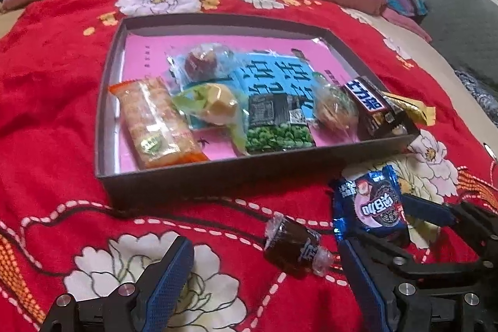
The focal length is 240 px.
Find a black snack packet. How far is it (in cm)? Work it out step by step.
Pixel: (277, 122)
Opposite edges: (248, 124), (305, 118)
Apparent size = √((305 - 248)² + (124 - 118)²) = 57 px
Actual size ≈ 4.3 cm
Distance from the camera = focal length · actual size / apparent size = 240 · 4.3 / 57 = 18.1 cm
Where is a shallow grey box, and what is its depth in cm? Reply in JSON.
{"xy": [132, 189], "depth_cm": 12.2}
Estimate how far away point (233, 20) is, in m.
0.270
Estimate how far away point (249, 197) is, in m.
0.162
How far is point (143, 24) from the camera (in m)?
0.219
